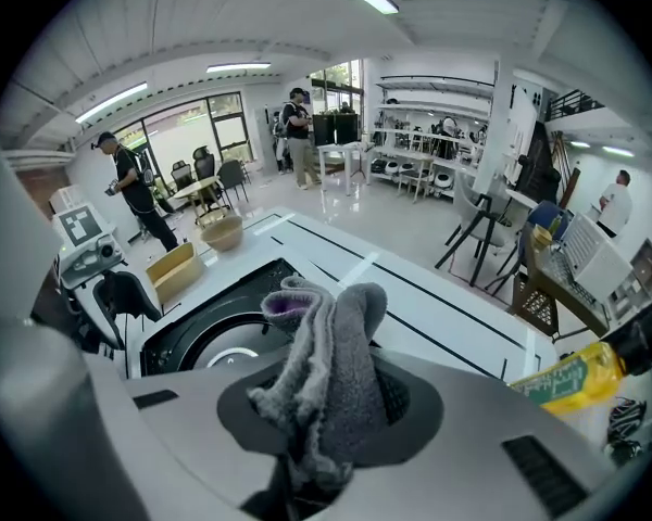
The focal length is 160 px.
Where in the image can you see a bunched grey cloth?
(327, 365)

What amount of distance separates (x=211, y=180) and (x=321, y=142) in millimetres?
1739

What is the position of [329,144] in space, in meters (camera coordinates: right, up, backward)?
(0.051, 1.915, -2.402)

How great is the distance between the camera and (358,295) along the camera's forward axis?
0.309 feet

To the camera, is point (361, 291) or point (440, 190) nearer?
point (361, 291)

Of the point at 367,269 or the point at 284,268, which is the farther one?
the point at 367,269

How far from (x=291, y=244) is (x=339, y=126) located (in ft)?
9.175

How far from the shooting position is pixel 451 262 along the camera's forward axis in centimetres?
135.7

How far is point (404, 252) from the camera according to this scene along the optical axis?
155.2 centimetres

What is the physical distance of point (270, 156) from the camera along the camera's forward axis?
414.6cm

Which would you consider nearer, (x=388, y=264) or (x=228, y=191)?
(x=388, y=264)

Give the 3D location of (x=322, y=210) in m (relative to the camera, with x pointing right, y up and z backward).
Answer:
(-0.060, 0.764, -2.427)

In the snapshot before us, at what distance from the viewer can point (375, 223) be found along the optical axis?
2.010 meters

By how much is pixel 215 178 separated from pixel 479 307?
96.74 inches

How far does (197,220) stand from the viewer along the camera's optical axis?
2.549 m

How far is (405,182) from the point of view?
262.0 cm

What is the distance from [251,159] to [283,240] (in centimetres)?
550.4

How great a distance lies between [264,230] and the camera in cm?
43.2
